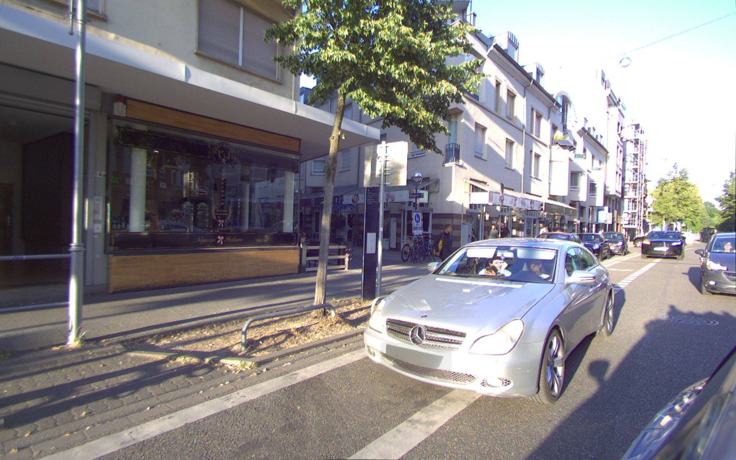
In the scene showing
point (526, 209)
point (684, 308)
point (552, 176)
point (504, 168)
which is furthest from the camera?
point (552, 176)

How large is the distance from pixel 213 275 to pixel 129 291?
1.77 meters

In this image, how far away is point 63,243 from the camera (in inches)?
345

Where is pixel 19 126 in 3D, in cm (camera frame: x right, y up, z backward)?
(-752, 209, -833)

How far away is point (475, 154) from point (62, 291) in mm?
16844

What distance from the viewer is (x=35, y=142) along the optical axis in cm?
1041

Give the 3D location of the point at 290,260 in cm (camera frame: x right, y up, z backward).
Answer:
(-197, -92, -1032)

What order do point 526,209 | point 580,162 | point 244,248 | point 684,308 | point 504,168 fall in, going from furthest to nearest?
point 580,162 → point 526,209 → point 504,168 → point 244,248 → point 684,308

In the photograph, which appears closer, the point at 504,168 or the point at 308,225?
the point at 504,168

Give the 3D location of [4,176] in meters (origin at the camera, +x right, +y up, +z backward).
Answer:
(-9.57, 1.27, -10.17)

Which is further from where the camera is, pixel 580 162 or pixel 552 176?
pixel 580 162

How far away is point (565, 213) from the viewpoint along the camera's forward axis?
31770mm

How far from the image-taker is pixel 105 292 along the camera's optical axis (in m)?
7.17

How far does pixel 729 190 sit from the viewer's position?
61.8m

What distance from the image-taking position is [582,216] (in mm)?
35257

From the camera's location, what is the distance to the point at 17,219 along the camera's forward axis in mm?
10394

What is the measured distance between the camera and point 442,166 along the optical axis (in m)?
17.9

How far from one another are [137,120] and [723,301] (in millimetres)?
12336

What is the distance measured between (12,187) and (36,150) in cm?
130

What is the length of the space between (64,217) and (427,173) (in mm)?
14374

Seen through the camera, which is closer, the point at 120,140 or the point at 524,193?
the point at 120,140

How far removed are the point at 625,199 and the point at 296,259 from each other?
59.5 meters

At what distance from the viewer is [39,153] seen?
31.5 ft
